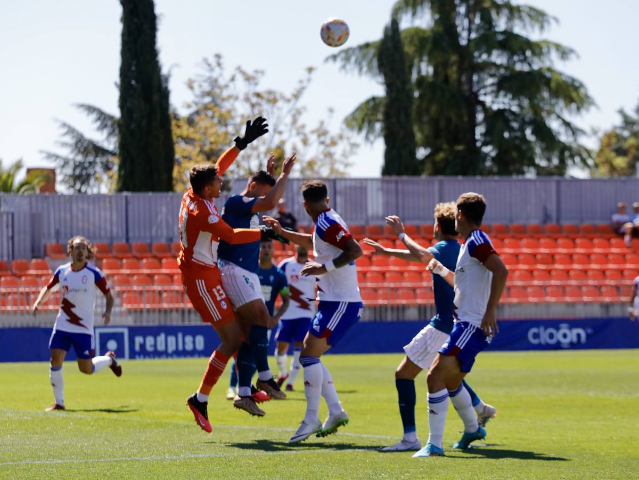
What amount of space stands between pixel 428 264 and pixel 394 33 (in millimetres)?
36760

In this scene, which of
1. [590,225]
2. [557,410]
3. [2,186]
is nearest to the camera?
[557,410]

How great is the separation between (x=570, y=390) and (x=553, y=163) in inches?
1521

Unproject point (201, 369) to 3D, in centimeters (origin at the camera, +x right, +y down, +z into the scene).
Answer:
(-234, 257, 2155)

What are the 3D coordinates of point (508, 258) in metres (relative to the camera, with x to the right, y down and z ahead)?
(5.58, 0.54, 31.98)

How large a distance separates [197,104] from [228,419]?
47.7 metres

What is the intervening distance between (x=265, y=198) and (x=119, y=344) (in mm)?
16954

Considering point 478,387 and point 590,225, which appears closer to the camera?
point 478,387

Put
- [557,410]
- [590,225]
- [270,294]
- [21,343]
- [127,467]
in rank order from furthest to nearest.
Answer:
[590,225], [21,343], [270,294], [557,410], [127,467]

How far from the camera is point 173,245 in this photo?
109ft

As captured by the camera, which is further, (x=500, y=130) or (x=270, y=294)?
(x=500, y=130)

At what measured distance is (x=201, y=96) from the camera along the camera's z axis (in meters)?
58.0

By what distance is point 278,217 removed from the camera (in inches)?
1116

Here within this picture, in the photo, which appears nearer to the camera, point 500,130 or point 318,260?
point 318,260

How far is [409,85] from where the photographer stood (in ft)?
148

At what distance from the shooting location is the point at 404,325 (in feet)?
90.5

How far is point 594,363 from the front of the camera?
22.4 m

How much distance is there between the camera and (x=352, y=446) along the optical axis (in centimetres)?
930

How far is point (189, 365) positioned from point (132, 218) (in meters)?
13.1

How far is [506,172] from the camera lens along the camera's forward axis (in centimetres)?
5223

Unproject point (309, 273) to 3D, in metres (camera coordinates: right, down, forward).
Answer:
(-0.08, 0.28, 9.17)

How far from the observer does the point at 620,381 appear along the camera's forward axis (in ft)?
56.8

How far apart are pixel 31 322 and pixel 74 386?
976cm
